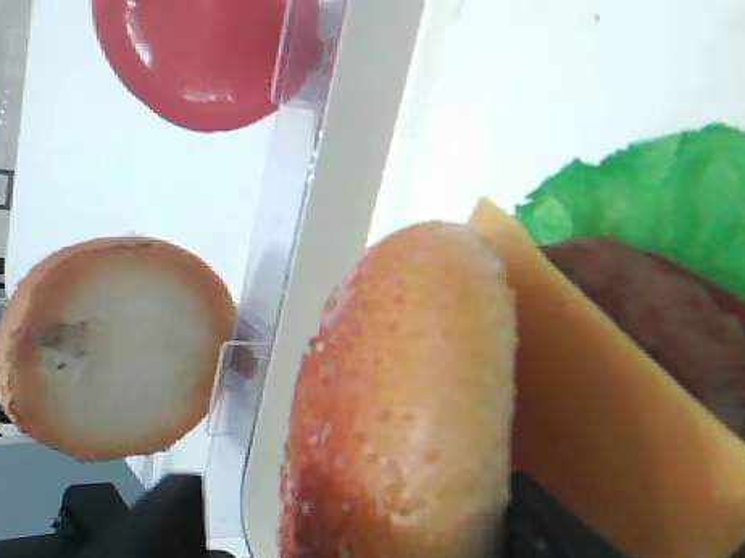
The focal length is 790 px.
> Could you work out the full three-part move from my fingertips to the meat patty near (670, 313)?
The fingertips need to go 56 millimeters to the right, 26 millimeters up and 24 millimeters forward.
